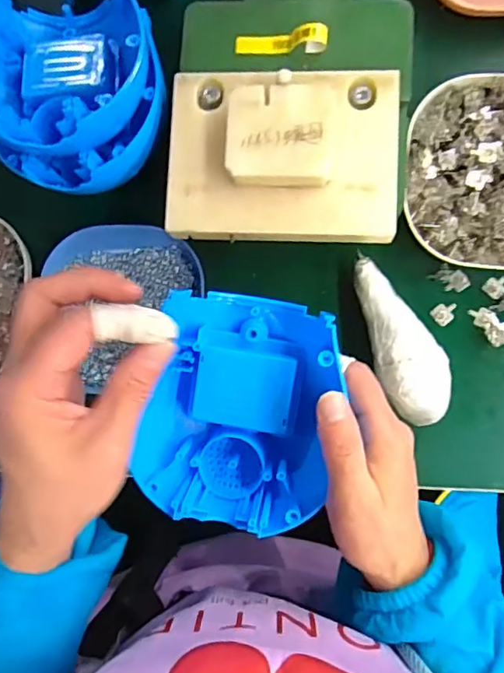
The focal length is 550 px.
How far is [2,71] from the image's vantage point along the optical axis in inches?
15.47

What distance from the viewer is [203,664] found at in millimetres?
261

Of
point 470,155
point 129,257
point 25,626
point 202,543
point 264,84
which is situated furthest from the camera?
point 202,543

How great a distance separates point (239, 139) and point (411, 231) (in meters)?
0.14

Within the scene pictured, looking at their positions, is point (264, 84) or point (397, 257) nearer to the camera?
point (264, 84)

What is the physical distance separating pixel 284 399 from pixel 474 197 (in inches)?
8.14

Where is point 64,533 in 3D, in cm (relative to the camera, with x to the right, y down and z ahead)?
(-9.1, 9.5, 26.6)

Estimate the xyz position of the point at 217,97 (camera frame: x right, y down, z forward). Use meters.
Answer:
(-0.023, -0.160, 0.365)

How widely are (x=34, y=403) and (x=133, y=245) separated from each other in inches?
8.56

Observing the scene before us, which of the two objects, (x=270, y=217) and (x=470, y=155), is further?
(x=470, y=155)

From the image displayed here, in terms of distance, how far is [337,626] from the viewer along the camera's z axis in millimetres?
310

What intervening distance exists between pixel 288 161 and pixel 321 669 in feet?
0.91

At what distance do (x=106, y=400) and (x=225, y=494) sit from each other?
123 millimetres

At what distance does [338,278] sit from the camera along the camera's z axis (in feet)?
1.38

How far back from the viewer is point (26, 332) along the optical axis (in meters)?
0.27

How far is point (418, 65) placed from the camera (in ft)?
1.38

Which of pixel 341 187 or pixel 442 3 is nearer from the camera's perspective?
pixel 341 187

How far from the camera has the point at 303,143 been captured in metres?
0.33

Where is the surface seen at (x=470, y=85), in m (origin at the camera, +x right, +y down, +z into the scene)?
(0.158, -0.181, 0.395)

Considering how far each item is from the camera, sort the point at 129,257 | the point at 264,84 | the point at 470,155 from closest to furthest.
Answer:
the point at 264,84 → the point at 470,155 → the point at 129,257

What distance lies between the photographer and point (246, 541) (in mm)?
504

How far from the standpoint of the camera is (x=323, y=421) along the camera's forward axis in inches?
11.57

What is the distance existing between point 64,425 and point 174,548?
0.28 meters
